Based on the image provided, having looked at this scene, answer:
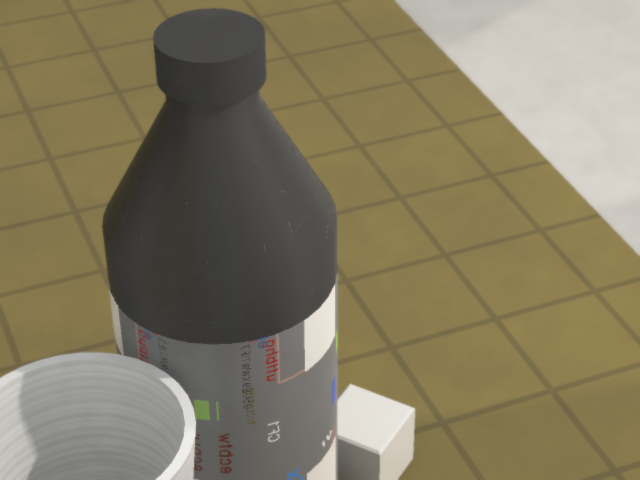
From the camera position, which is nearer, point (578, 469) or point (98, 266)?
point (578, 469)

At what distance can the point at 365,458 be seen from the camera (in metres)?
0.514

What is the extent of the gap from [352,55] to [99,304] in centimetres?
23.4

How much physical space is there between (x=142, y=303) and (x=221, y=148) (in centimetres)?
5.2

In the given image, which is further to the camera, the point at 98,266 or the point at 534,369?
the point at 98,266

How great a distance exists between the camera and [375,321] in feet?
1.988

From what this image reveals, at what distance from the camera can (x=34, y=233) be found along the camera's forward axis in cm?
65.7

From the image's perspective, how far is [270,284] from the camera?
40.7 centimetres

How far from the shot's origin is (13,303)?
617mm

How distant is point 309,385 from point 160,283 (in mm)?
62

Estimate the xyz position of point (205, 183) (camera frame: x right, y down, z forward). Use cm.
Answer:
(-3.1, -1.5, 39.9)

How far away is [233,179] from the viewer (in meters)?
0.399

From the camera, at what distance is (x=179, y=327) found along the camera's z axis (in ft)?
1.356

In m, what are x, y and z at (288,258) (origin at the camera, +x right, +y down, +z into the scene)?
(-0.009, 0.005, 0.408)

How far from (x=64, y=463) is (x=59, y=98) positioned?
33.8cm

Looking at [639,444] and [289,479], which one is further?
[639,444]

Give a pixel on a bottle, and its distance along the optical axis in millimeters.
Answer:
[229, 259], 402 millimeters

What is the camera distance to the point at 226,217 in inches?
15.76
